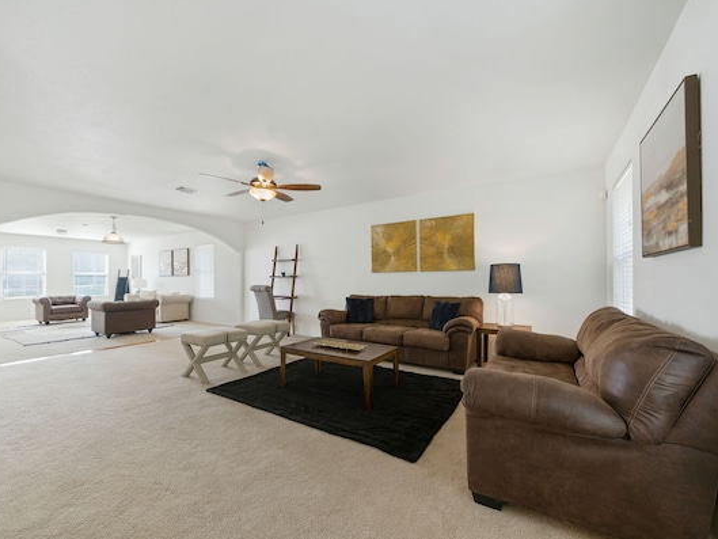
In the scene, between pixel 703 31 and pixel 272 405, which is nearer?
pixel 703 31

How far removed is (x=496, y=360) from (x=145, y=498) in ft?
8.28

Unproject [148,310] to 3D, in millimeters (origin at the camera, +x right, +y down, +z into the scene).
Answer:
(-4486, 866, 6414)

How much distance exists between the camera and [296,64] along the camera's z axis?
198 centimetres

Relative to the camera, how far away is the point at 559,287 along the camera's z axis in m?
4.08

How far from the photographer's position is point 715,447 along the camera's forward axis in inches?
46.3

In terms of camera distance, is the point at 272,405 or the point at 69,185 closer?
the point at 272,405

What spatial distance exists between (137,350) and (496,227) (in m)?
5.83

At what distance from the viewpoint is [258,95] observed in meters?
2.29

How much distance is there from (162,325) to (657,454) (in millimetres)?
8855

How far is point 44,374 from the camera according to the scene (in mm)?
3611

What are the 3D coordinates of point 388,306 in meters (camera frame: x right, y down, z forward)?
(0.47, 0.60, 5.00)

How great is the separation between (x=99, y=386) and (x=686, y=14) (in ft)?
17.6

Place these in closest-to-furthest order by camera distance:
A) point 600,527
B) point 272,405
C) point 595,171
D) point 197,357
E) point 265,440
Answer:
1. point 600,527
2. point 265,440
3. point 272,405
4. point 197,357
5. point 595,171

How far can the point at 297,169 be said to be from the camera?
12.5 ft

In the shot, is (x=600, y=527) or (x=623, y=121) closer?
(x=600, y=527)

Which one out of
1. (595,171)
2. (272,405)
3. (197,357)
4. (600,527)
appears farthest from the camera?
(595,171)

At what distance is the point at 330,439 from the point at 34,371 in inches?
163

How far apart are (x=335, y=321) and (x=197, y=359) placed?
2.03 m

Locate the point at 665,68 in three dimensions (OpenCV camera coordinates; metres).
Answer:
(1.84, -1.20, 1.91)

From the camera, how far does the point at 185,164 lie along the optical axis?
12.0 feet

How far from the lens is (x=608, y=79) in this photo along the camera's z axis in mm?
2210

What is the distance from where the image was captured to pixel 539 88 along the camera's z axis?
2.29m
